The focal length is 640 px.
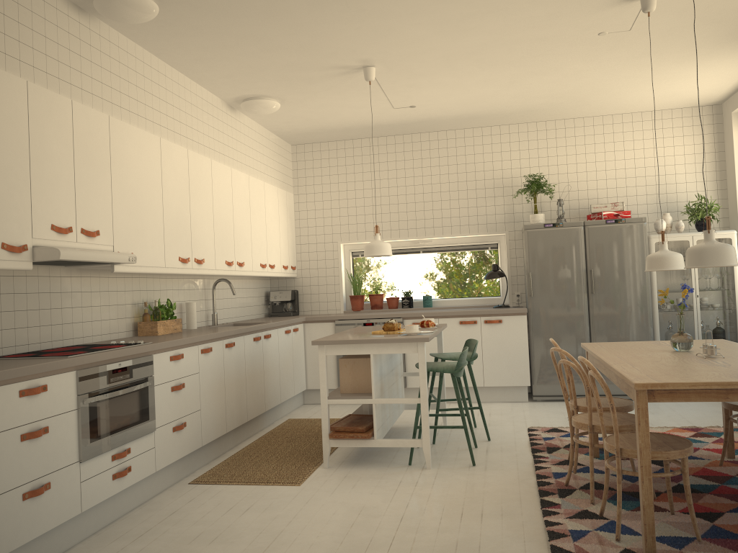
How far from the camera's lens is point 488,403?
6.36m

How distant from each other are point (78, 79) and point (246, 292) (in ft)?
11.0

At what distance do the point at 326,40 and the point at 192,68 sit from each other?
1.10m

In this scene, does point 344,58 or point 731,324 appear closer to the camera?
point 344,58

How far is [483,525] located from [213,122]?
12.6ft

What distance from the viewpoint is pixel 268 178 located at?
6596 mm

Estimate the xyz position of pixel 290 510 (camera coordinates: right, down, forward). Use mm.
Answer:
(-434, 1312, 3515)

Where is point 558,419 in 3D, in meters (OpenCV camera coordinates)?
(1.62, 1.27, 5.48)

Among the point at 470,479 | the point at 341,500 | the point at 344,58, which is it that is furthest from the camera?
the point at 344,58

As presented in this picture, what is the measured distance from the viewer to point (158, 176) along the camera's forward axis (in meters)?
4.43

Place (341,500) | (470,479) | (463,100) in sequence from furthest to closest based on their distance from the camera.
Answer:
(463,100)
(470,479)
(341,500)

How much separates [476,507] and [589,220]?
3666mm

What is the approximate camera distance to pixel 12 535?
268cm

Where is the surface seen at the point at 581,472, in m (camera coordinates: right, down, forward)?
(1.29, 1.22, 3.88)

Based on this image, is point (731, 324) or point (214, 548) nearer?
point (214, 548)

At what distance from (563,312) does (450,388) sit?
1.35m

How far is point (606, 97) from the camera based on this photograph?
6.04 m

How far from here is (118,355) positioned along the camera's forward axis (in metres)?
3.43

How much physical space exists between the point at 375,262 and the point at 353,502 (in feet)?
13.2

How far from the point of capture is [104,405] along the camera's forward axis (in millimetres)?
3315

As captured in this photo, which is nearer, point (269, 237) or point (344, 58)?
point (344, 58)

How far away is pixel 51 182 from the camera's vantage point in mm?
3356

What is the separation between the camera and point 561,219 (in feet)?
21.0
